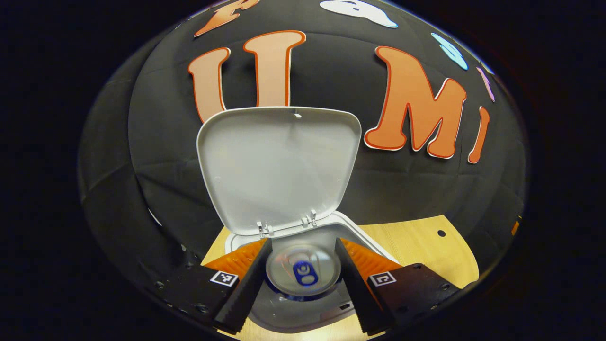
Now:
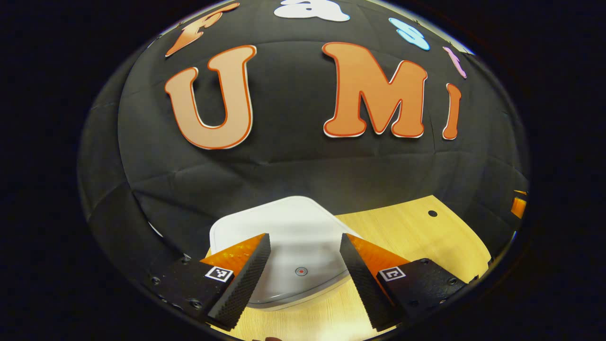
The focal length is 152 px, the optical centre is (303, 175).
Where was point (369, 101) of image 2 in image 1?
[413, 115]
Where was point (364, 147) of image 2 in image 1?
[398, 162]
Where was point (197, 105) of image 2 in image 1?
[223, 89]
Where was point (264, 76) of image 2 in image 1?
[308, 67]
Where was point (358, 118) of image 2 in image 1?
[400, 131]
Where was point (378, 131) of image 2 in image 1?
[415, 148]
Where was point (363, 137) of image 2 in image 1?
[400, 151]
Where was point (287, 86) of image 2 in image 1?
[333, 83]
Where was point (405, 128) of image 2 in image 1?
[440, 148]
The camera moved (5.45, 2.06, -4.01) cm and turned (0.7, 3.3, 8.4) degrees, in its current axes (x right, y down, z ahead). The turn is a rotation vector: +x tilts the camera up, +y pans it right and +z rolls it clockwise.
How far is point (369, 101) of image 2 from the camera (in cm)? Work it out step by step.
Match in image 1: (413, 115)
Lens distortion: too large to triangulate
Estimated depth ≈ 33.1 cm
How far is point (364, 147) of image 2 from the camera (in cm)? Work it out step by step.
Match in image 1: (398, 162)
Lens distortion: too large to triangulate
Estimated depth ≈ 42.4 cm
